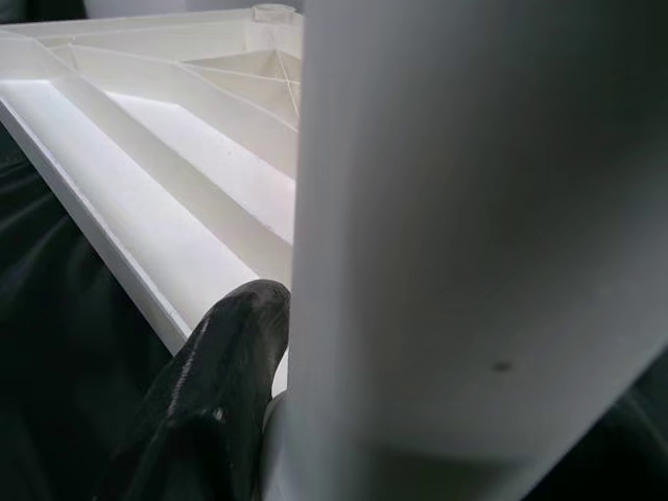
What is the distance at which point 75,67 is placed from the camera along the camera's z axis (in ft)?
1.017

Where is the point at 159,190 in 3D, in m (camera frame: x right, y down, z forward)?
(-0.098, -0.031, 0.236)

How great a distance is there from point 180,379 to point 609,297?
68 millimetres

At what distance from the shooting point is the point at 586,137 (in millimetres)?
53

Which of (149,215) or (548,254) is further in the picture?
(149,215)

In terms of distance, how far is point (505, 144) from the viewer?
0.178 ft

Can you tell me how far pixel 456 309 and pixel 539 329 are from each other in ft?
0.049

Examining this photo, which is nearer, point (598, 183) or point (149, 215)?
point (598, 183)

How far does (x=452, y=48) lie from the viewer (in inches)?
2.16

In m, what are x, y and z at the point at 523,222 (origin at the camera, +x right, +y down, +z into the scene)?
(0.027, -0.003, 0.059)

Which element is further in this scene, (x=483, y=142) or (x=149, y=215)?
(x=149, y=215)

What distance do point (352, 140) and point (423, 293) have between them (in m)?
0.025

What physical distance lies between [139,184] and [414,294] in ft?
0.714

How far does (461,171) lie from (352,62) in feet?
0.085

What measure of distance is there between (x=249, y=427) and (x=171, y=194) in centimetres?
19.8

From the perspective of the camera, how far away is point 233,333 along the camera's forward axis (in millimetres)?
67

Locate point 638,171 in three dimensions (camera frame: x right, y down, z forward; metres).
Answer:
(0.040, -0.010, 0.055)

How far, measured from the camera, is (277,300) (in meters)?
0.078

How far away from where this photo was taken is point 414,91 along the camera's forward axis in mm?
55

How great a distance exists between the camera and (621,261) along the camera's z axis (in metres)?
0.065

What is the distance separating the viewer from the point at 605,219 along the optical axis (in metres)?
0.060
